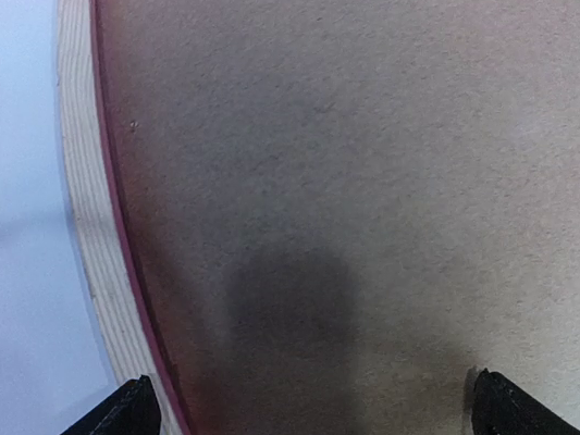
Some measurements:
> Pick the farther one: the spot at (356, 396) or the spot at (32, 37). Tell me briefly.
The spot at (32, 37) is further.
